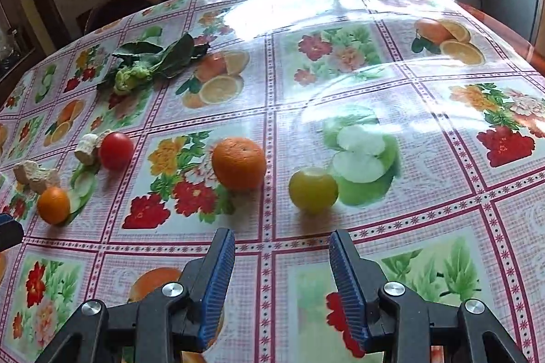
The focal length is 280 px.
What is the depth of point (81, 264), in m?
0.164
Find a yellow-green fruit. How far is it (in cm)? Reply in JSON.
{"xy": [313, 193], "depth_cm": 14.8}
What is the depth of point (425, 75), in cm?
20.9
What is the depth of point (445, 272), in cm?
11.0
